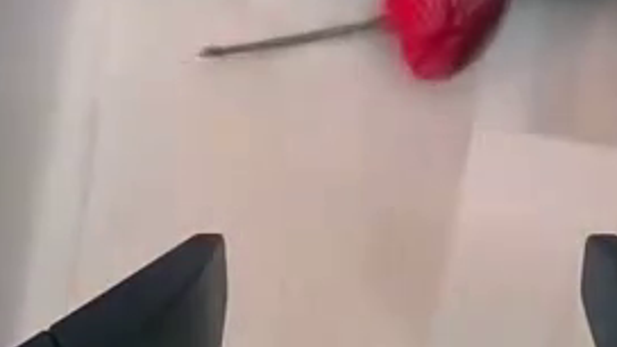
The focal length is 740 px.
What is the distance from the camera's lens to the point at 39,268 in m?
0.134

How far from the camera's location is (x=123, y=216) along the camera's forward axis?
0.134m

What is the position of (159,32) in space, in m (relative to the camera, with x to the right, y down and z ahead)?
(-0.026, -0.025, 0.133)

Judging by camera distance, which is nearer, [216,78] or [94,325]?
[94,325]

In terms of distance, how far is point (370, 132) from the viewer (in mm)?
135

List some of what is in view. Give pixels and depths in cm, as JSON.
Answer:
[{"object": "cherry", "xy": [445, 5], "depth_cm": 12.0}]

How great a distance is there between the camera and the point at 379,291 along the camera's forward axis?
5.38 inches

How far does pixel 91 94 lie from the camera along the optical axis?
13.3 centimetres

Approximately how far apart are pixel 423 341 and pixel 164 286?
65mm

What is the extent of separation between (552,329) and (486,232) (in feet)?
0.074

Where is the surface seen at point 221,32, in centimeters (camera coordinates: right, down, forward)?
(-1.5, -2.5, 13.3)

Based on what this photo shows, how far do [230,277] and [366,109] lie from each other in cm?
3.9

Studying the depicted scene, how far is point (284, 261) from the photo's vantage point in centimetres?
13.6

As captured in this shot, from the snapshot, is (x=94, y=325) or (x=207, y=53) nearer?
(x=94, y=325)

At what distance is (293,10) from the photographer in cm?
13.3

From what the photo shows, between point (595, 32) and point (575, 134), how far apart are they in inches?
0.77

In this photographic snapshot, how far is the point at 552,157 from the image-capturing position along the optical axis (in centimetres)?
13.6
